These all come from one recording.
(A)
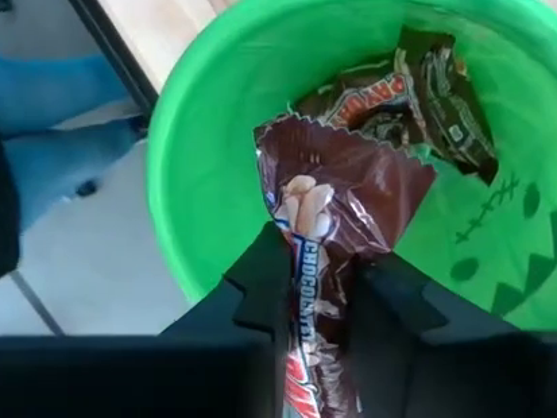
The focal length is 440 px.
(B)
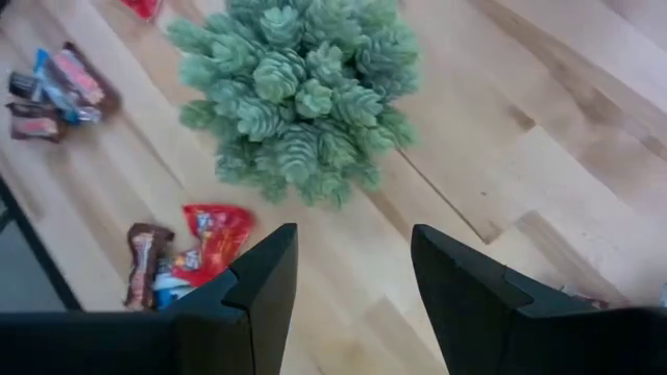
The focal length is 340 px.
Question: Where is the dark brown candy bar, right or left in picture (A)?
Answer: right

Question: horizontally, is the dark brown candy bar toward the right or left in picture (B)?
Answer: left

